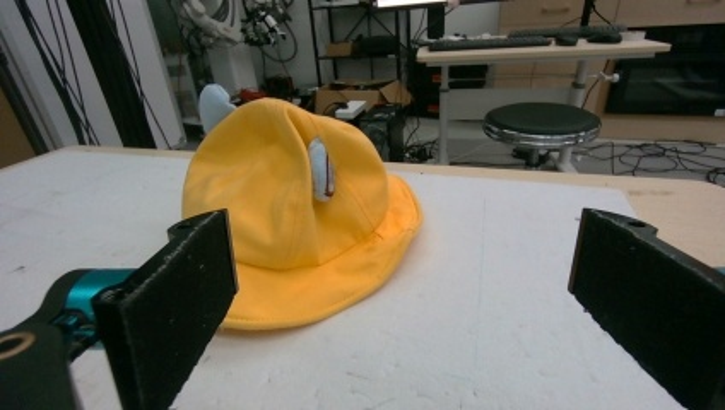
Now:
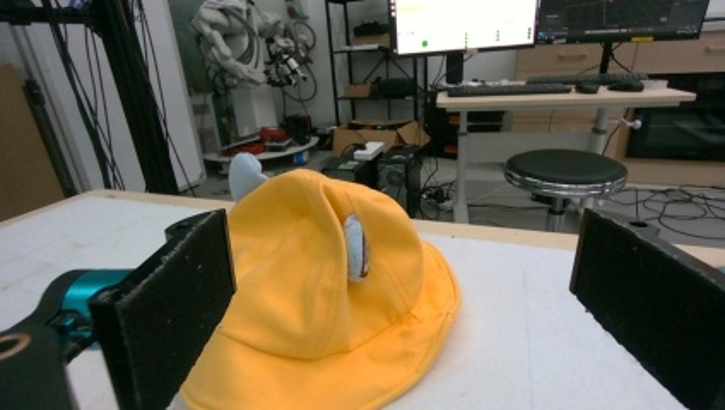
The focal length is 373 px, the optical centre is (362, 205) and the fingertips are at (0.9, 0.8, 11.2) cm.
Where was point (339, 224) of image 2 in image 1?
[304, 146]
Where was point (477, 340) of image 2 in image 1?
[436, 254]
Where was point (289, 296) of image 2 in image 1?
[259, 211]
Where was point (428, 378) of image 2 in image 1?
[389, 284]
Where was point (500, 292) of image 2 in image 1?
[461, 217]
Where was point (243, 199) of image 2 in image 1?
[214, 129]
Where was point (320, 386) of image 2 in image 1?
[290, 291]
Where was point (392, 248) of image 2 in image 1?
[357, 173]
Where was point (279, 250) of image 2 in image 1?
[249, 173]
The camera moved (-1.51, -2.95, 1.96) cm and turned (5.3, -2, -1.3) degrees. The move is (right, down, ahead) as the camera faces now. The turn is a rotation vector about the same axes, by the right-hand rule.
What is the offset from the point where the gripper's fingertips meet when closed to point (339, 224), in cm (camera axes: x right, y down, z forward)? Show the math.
Same point in image 1: (304, 146)
Lens distortion: small
With the camera's turn undone = (304, 146) rotated by (-5.3, 2, 1.3) degrees = (319, 180)
Shift in y = 180 - 224 = -44 px
Pixels from centre = 180 - 205 = -25 px
Depth = (focal length * move down - pixels from centre * move ahead) / shift = (373 * (-2.95) - (-25) * 1.96) / (-44) = (-1100.35 - (-49)) / (-44) = -1051.35 / (-44) = 23.9 cm
Right of the camera = (x - centre x) * depth / focal length = (339 - 362) * 23.9 / 373 = -1.5 cm
Down from the camera = (y - centre y) * depth / focal length = (224 - 205) * 23.9 / 373 = 1.2 cm
From the fingertips = (right, down, depth) - fingertips = (-1.5, 1.2, 23.9) - (0.9, 0.8, 11.2) = (-2.4, 0.4, 12.7) cm
Between the fingers? no
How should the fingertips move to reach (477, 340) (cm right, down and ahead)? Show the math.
Same point in image 1: (436, 254)
Lens distortion: small
With the camera's turn undone = (436, 254) rotated by (-5.3, 2, 1.3) degrees = (449, 292)
Shift in y = 292 - 340 = -48 px
Pixels from centre = 292 - 205 = 87 px
Depth = (focal length * move down - pixels from centre * move ahead) / shift = (373 * (-2.95) - 87 * 1.96) / (-48) = (-1100.35 - 170.52) / (-48) = -1270.87 / (-48) = 26.5 cm
Right of the camera ≈ 8.3 cm
Down from the camera ≈ 9.7 cm
From the fingertips = (right, down, depth) - fingertips = (8.3, 9.7, 26.5) - (0.9, 0.8, 11.2) = (7.4, 8.9, 15.3) cm
Between the fingers? no
